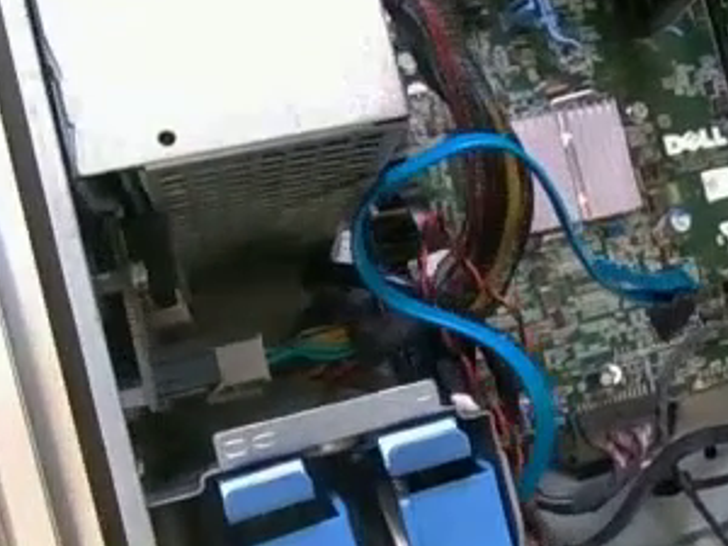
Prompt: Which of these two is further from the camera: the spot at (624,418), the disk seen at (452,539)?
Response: spot at (624,418)

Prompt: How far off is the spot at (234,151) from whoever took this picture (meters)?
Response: 0.185

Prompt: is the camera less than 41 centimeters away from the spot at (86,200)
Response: yes

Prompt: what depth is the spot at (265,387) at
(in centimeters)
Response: 24.7

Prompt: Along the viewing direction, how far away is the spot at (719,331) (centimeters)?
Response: 34.3

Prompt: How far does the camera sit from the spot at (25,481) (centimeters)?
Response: 33.4

